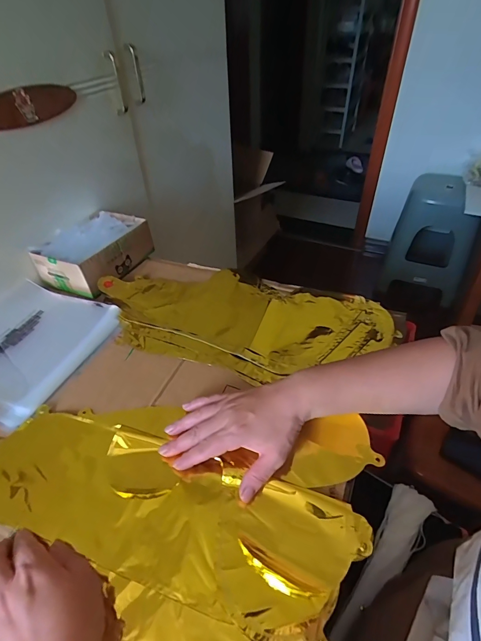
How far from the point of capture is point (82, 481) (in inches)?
14.72

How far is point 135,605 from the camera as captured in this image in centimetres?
29.4

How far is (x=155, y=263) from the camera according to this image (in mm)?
687

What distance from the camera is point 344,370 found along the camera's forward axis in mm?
392

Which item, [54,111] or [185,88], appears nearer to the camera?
[54,111]

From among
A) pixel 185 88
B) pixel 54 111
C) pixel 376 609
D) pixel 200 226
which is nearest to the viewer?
pixel 376 609

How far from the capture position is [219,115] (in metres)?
1.02

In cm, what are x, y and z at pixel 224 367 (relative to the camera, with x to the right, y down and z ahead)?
(-2.2, 6.5, 47.9)

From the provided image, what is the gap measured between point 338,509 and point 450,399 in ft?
0.53

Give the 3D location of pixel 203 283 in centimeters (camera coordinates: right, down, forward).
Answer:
(-6.9, -6.8, 64.1)

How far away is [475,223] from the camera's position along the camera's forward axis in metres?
1.56

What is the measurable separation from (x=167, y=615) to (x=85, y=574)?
0.254ft

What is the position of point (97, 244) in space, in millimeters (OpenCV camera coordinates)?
(-254, -134, 612)

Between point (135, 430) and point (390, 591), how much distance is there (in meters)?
0.37

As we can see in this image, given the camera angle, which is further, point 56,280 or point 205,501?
point 56,280

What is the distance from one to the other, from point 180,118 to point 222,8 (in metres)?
0.29

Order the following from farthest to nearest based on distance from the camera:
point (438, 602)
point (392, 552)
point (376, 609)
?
point (392, 552) → point (376, 609) → point (438, 602)

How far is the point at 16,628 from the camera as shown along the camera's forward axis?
24.3 cm

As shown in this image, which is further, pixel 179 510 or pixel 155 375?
pixel 155 375

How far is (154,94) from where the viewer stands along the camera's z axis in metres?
0.99

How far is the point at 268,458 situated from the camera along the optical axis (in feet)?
1.17

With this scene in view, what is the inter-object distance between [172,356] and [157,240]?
2.975 ft

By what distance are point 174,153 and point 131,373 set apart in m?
0.89
